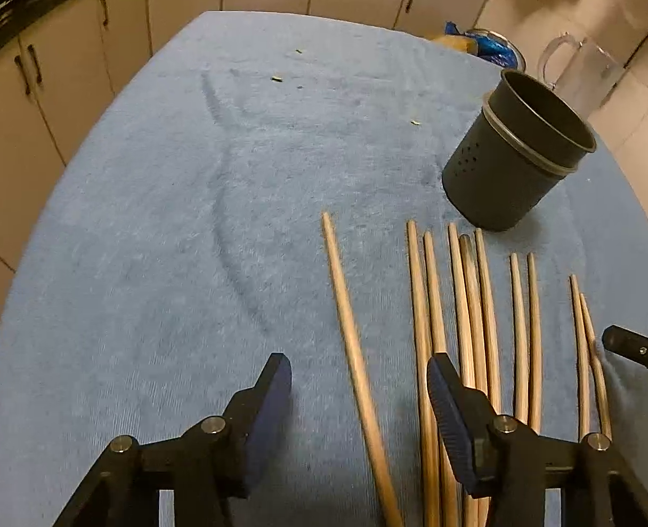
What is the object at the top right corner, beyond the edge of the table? It is a clear glass mug with a handle.
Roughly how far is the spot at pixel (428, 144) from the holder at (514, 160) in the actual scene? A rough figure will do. ~11 cm
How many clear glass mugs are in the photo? Just one.
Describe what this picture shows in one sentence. Two black gripper fingers reach over a table with a blue cloth, where a row of wooden sticks lies near a dark cup-shaped container, with a clear glass mug and cabinets in the background.
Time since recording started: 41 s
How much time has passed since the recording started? 41 seconds have passed since the recording started.
